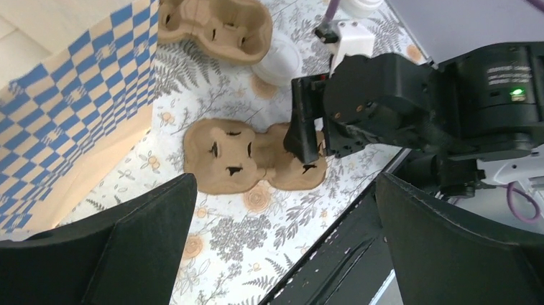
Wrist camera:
- How far ahead of your fingertips is the checkered bag @ (62,107), counting only the way the gripper faces?
- about 3.7 cm
- How far from the tips of my gripper is the white lid @ (278,67)?
- about 36.0 cm
- How far is the checkered bag @ (62,107) laterally from where the fingertips are?
- 12.2 cm to the left
